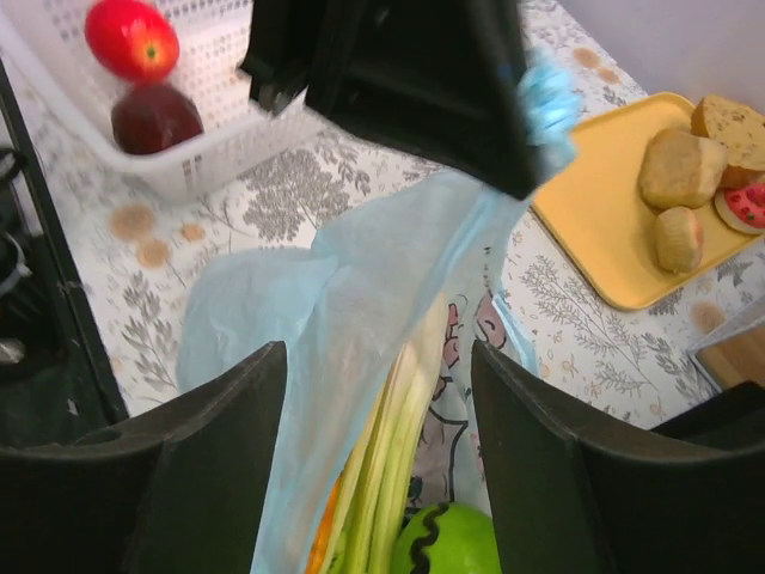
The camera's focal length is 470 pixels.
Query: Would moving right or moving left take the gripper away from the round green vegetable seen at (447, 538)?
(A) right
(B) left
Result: (B)
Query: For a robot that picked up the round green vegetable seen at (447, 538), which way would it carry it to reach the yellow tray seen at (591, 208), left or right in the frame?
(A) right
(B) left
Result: (A)
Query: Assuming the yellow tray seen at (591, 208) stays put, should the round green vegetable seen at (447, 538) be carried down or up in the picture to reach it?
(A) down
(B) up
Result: (B)
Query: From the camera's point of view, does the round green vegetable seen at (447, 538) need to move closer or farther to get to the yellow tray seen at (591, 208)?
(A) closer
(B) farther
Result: (B)
